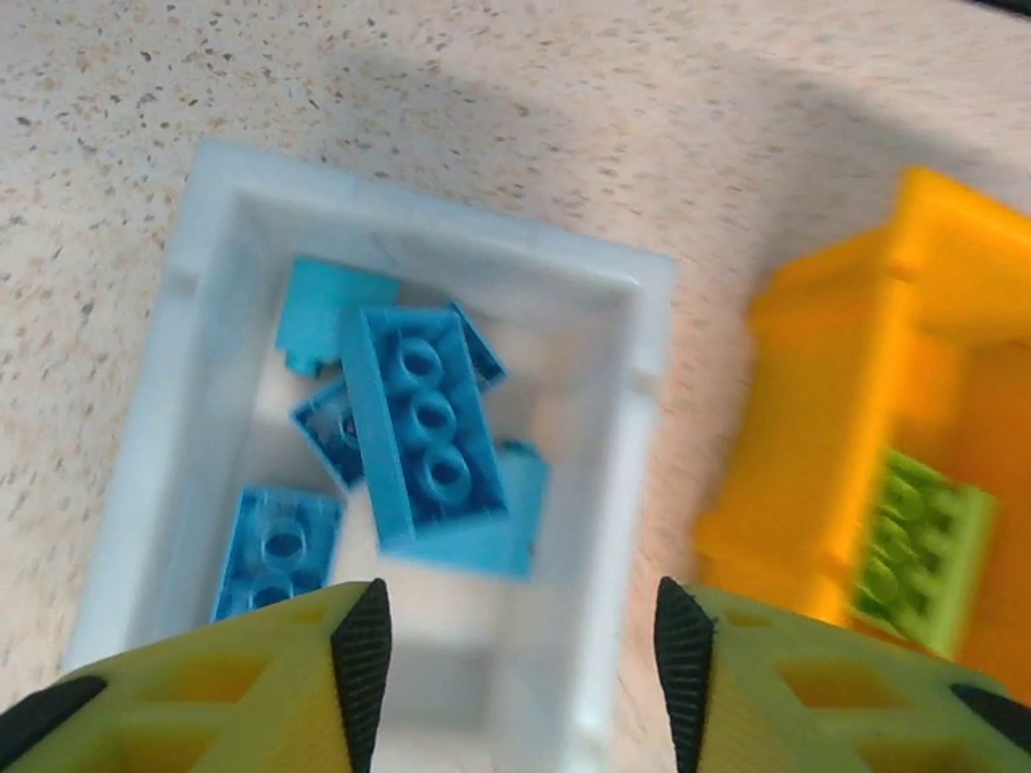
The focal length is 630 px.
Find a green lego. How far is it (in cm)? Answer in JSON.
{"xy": [931, 522], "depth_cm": 23.5}
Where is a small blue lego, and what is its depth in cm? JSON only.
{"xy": [424, 438], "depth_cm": 17.2}
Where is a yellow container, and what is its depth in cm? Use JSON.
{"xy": [893, 334], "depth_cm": 17.9}
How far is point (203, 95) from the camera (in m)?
0.218
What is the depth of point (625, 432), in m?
0.158
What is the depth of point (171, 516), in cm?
14.3
